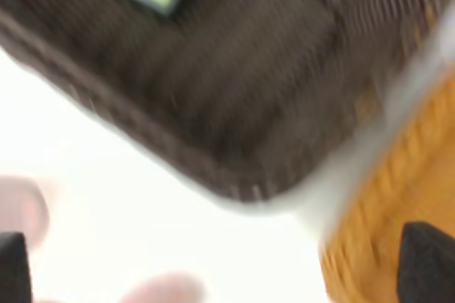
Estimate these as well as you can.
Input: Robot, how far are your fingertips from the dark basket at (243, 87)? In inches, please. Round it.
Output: 9 inches.
